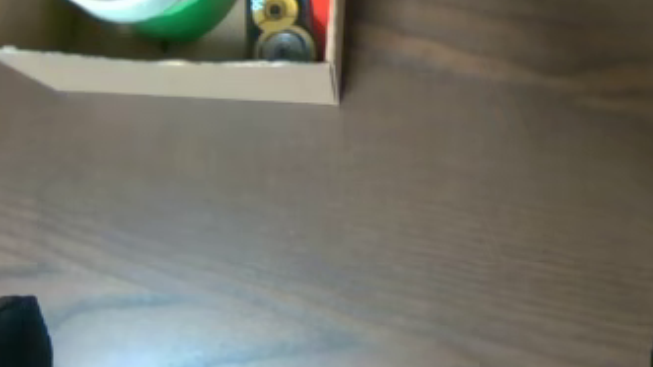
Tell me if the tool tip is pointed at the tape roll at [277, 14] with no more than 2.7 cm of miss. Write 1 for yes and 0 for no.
0
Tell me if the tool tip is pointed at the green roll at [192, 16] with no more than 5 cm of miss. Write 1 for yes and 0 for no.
0
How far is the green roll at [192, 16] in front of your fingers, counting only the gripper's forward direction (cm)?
~31.9 cm.
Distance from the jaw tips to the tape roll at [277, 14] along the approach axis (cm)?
~32.1 cm.
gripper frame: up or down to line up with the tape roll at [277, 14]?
Down.
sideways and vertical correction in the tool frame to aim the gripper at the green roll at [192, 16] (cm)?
Left by 10.0 cm, then down by 4.3 cm.
